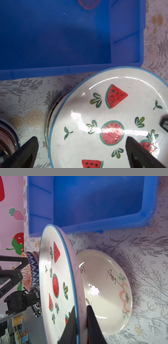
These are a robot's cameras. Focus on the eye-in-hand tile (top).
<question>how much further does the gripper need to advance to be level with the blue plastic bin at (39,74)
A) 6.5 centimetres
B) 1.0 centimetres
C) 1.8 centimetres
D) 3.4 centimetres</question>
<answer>A</answer>
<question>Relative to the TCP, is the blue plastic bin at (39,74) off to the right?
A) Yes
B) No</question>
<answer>B</answer>
